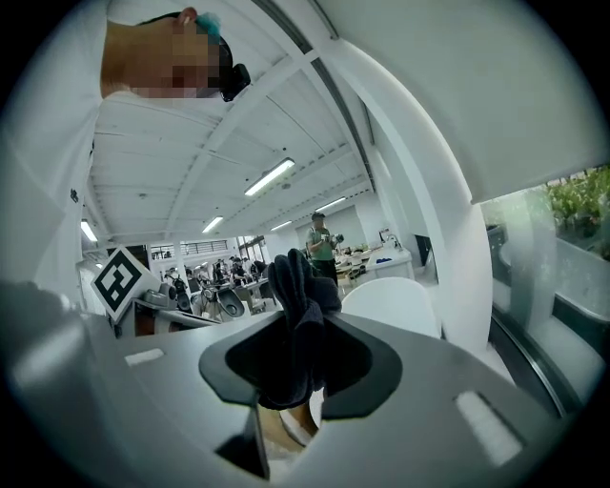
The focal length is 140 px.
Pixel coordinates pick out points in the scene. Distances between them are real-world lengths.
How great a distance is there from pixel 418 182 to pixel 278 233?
441.2 cm

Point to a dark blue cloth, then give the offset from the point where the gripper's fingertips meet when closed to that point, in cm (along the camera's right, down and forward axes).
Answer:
(297, 303), offset (0.2, -0.8, -0.8)

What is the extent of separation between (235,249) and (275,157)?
2991mm

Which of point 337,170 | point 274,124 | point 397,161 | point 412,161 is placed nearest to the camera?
point 412,161

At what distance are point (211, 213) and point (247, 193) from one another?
163.2 centimetres

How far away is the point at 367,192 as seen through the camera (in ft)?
14.268

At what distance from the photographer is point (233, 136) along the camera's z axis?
5.154 feet

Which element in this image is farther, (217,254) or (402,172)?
(217,254)

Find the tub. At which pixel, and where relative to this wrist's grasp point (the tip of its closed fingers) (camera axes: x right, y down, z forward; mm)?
(393, 303), offset (781, 489, 973)

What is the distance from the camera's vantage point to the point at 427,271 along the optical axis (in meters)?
1.436

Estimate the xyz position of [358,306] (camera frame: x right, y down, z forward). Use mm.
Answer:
(496, 592, 1198)

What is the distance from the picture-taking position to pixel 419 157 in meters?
0.426

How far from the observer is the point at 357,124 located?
159.7 cm

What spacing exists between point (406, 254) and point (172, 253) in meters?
5.486

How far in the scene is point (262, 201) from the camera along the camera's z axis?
3.765 m

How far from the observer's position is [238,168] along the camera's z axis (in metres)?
2.221

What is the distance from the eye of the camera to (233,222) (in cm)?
416.8

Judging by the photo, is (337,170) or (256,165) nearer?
(256,165)

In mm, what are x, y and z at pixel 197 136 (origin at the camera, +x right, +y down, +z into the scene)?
(-1334, -1313, 1315)
